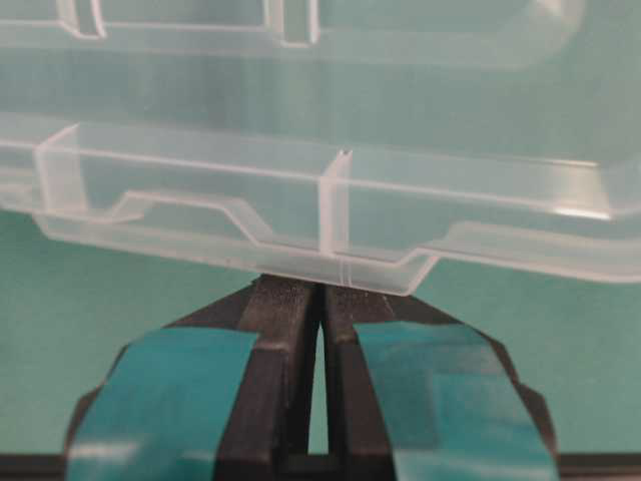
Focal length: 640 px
Report the depth value at the spot at pixel (110, 398). I need it in cm. Answer in a sentence.
I'd say 7.4 centimetres.
In this picture, how far from the camera is the spot at pixel (201, 422)? I need it in cm. Tell me briefly.
7.0 centimetres.
What's the distance to the spot at pixel (74, 269) from the camera position? I need it in cm. Tell me briefly.
Around 20.3 centimetres.
Let me know the depth of the spot at pixel (236, 413). I need it in cm. Answer in a sentence.
I'd say 7.2 centimetres.
The spot at pixel (236, 413) and the spot at pixel (91, 367): distance? I need it in cm. Tell me briefly.
Looks like 16.0 centimetres.
What's the distance between the spot at pixel (110, 398) and the spot at pixel (201, 422)? I need it in cm. Tell me briefly.
Estimated: 1.2 centimetres.
